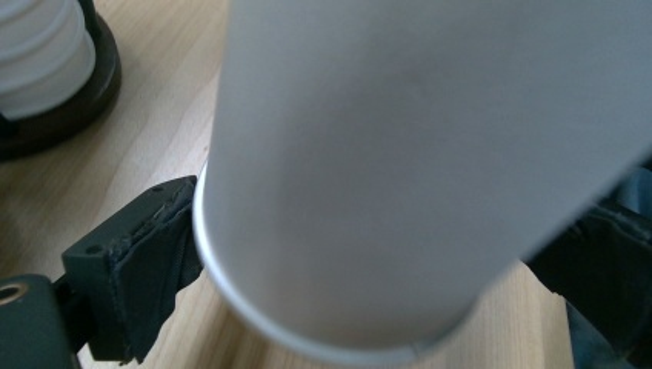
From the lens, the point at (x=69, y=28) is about 13.8 centimeters away.
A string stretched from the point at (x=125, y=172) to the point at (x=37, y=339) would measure 12.0 centimeters.
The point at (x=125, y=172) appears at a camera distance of 15.5 centimeters.
